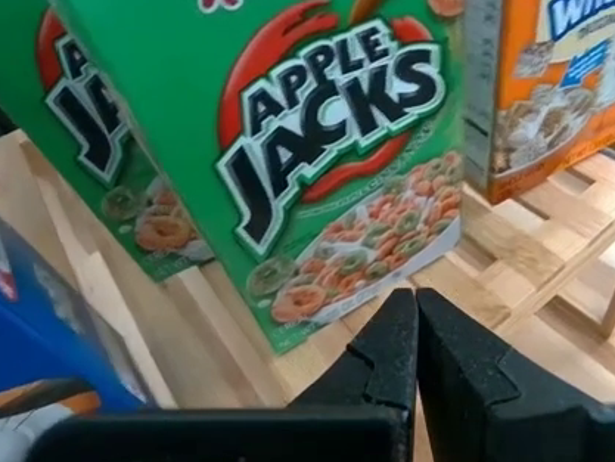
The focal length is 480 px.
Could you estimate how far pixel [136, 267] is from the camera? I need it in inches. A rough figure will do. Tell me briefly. The estimated depth of pixel [136, 267] from the camera is 8 in.
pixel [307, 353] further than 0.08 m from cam yep
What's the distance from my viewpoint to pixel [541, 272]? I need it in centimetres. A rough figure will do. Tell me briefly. The camera is separated from pixel [541, 272] by 15 cm.
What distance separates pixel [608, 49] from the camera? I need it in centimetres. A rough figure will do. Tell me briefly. Pixel [608, 49] is at a depth of 14 cm.
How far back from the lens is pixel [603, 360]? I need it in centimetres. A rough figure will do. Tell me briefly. The camera is separated from pixel [603, 360] by 28 cm.
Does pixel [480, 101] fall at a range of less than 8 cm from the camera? nope
